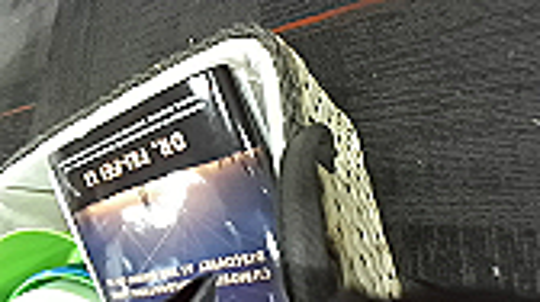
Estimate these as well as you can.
what is distance of point [239, 97] to the camera
Give it in m. Format: JSON
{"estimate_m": 0.145}
How much farther from the camera is point [30, 101] than point [181, 94] in m? Format: JSON
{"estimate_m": 0.549}
Is point [165, 139] nearer than 0.4 m to the camera or not? Format: JSON
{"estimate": true}
I want the one farther from the camera, point [168, 239] or point [85, 59]. Format: JSON
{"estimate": "point [85, 59]"}
